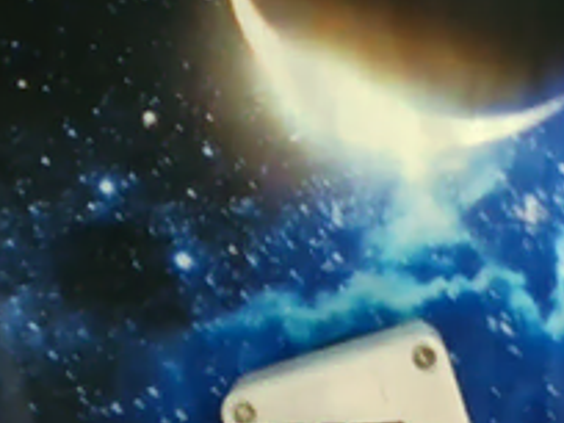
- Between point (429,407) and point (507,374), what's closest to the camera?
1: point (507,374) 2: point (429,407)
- 2
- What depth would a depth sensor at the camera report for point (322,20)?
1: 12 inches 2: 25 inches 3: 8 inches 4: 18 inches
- 4
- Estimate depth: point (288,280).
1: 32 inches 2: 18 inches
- 2
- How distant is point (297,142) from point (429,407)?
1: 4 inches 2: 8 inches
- 1
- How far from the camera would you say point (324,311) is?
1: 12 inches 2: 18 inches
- 2
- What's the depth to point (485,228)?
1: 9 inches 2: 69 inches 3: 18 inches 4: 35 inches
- 3
